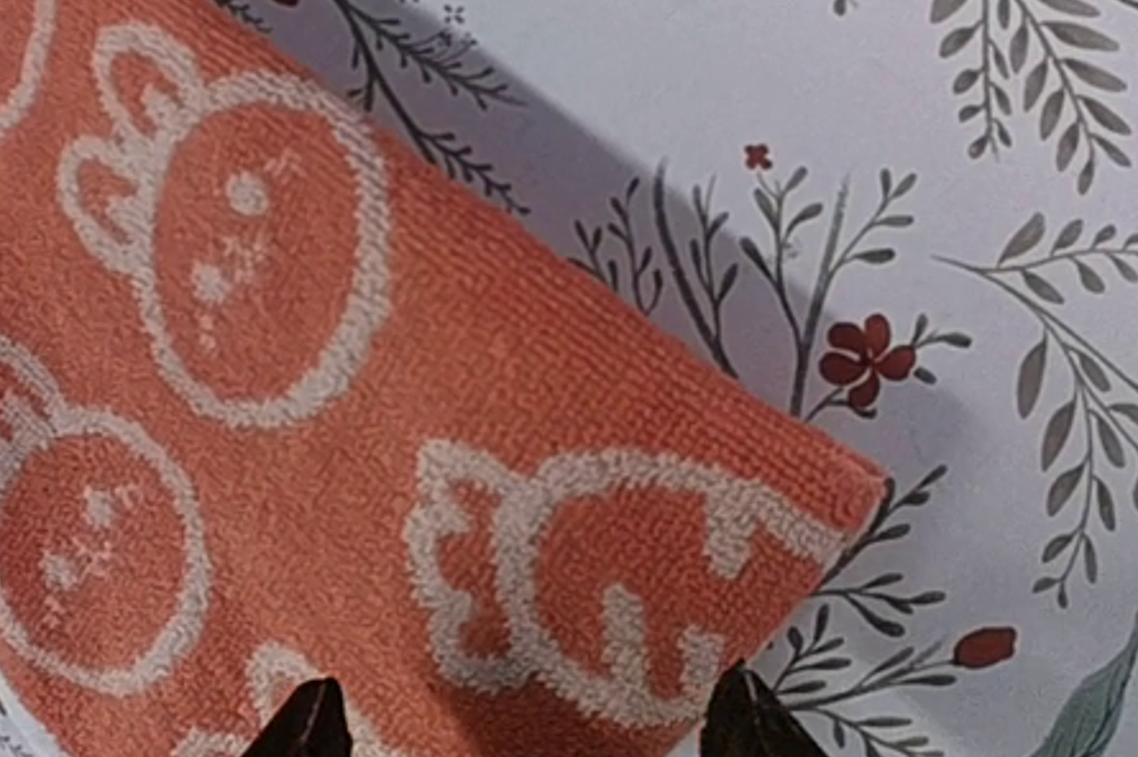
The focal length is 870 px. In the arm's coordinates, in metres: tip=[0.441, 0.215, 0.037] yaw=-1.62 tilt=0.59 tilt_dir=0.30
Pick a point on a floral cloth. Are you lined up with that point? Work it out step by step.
Floral cloth: pixel (873, 6)
Going straight down, the gripper lands at: (542, 689)
Offset right in the picture: about 0.049 m
Offset up in the picture: about 0.092 m
Picture right, in the arm's axes = (cos(yaw), sin(yaw)) = (cos(-1.62), sin(-1.62)) = (-0.049, -0.999)
Picture up, in the arm's axes = (-sin(yaw), cos(yaw)) = (0.999, -0.049)
Move = offset right * picture right + offset up * picture up = 0.049 * (-0.049, -0.999) + 0.092 * (0.999, -0.049) = (0.090, -0.053) m
Target = tip + move = (0.441, 0.215) + (0.090, -0.053) = (0.531, 0.162) m
Length of the move = sqrt(0.090^2 + (-0.053)^2) = 0.104 m
Lined up (within 0.02 m)? 0.104 >= 0.02, so no
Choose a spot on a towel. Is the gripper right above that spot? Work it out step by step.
Towel: pixel (218, 405)
Going straight down, the gripper lands at: (542, 689)
Offset right in the picture: about -0.049 m
Offset up in the picture: about 0.037 m
Picture right, in the arm's axes = (cos(yaw), sin(yaw)) = (cos(-1.62), sin(-1.62)) = (-0.049, -0.999)
Picture up, in the arm's axes = (-sin(yaw), cos(yaw)) = (0.999, -0.049)
Move = offset right * picture right + offset up * picture up = -0.049 * (-0.049, -0.999) + 0.037 * (0.999, -0.049) = (0.039, 0.047) m
Target = tip + move = (0.441, 0.215) + (0.039, 0.047) = (0.480, 0.262) m
Length of the move = sqrt(0.039^2 + 0.047^2) = 0.061 m
Lined up (within 0.02 m)? 0.061 >= 0.02, so no
